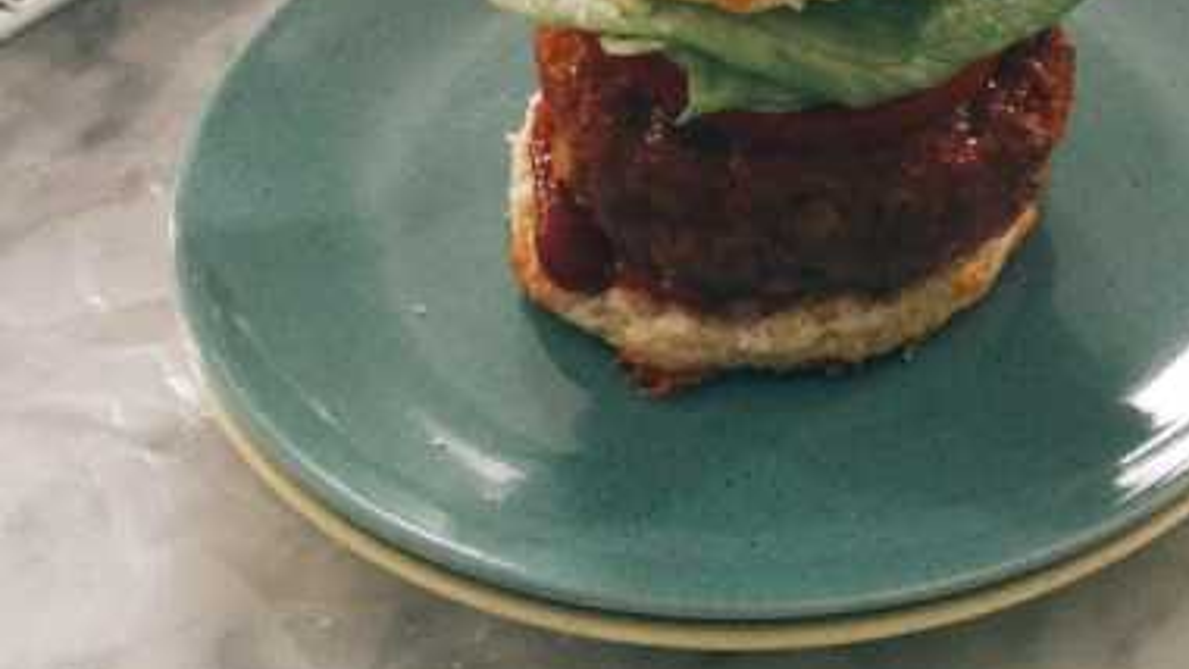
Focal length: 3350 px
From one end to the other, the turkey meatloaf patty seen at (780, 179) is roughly 7.5 centimetres.
